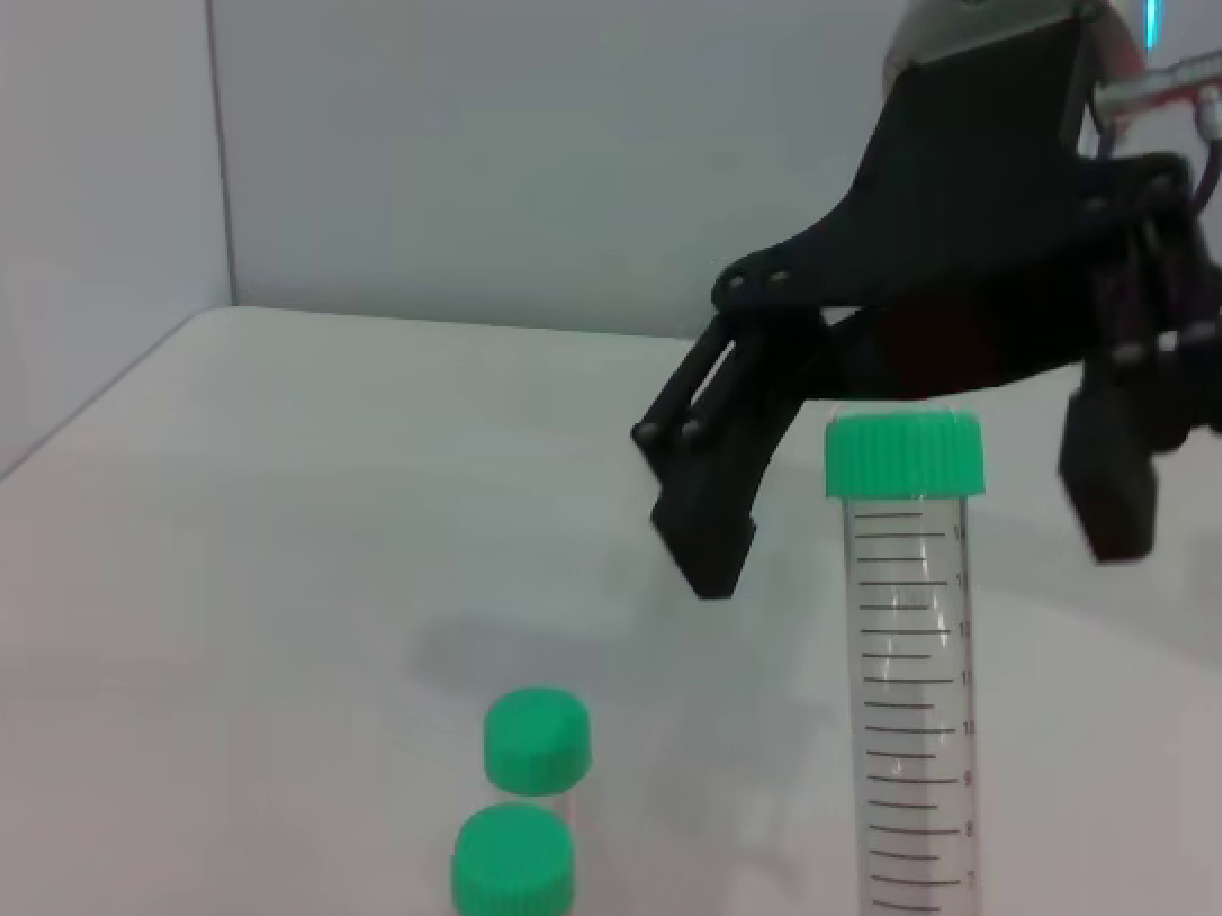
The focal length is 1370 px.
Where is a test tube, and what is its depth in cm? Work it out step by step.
Location: (516, 847)
Edges: (451, 865), (572, 865)
Apparent size = 572 - 451 = 121 px
Real size ≈ 2.0 cm
Depth = focal length × real size / apparent size = 1370 × 2.0 / 121 = 22.6 cm
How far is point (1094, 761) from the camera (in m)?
0.441
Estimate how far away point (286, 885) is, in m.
0.379
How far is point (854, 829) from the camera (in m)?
0.409
